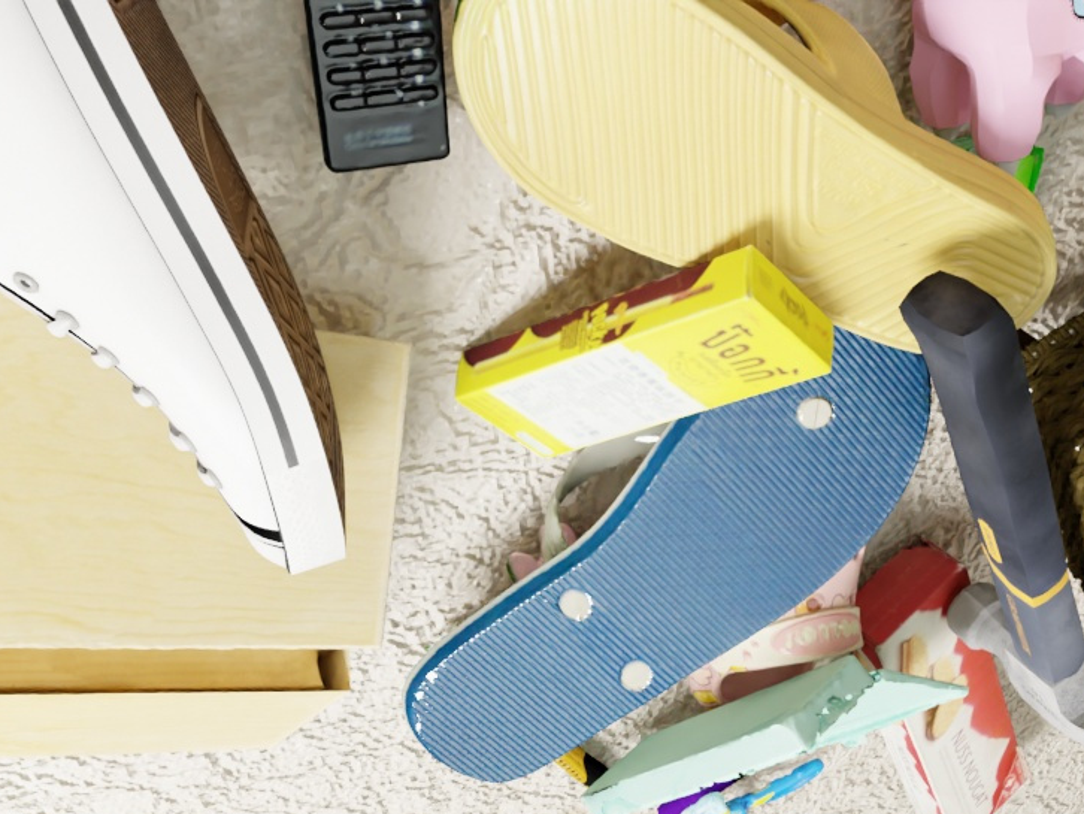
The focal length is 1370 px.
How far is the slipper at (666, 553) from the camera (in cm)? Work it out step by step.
Edges: (439, 760), (922, 360)
True size across the view ≈ 29.2 cm
Size in the image = √((922 - 439)² + (760 - 360)²) = 627 px
Depth = focal length · true size / size in the image = 1370 · 29.2 / 627 = 63.8 cm
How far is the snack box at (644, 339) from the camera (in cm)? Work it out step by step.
Edges: (465, 408), (811, 300)
True size across the view ≈ 14.6 cm
Size in the image = √((811 - 465)² + (408 - 300)²) = 362 px
Depth = focal length · true size / size in the image = 1370 · 14.6 / 362 = 55.3 cm
